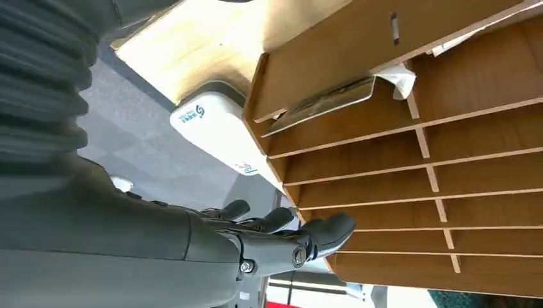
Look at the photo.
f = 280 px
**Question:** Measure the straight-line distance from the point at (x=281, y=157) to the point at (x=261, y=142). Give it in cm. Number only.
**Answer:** 2.4

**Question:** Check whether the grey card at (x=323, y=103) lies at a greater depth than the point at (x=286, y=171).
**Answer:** no

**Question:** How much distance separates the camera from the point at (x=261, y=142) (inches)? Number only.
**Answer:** 7.5

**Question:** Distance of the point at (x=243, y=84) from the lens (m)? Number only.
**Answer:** 0.255

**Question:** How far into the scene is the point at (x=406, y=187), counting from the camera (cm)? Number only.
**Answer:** 17.3

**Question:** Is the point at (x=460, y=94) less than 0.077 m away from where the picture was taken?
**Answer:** no

